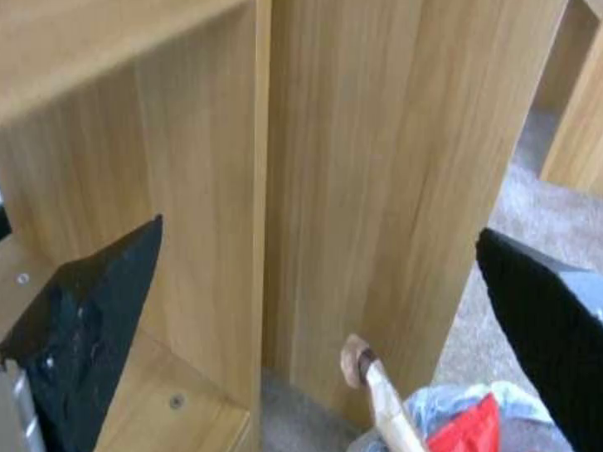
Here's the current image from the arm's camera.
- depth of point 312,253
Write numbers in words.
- Four hundred nineteen millimetres.
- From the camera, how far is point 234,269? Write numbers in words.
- Three hundred forty-two millimetres.
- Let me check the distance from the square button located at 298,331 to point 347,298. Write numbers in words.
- No square button in view.
